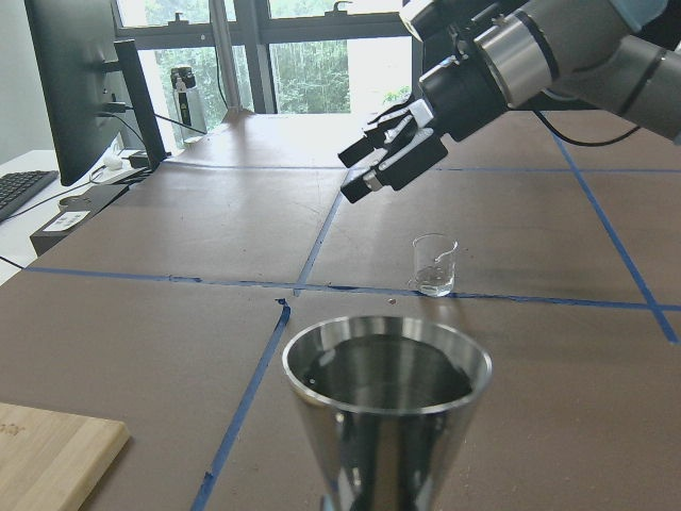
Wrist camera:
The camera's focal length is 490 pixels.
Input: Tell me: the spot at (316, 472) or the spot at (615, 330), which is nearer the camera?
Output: the spot at (316, 472)
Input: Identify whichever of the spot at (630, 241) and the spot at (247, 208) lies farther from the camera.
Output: the spot at (247, 208)
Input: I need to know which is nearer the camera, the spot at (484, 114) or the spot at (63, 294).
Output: the spot at (484, 114)
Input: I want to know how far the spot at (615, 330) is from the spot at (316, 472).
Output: roughly 33.6 cm
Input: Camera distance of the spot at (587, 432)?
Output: roughly 40.2 cm
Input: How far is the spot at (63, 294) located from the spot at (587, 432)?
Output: roughly 60.8 cm
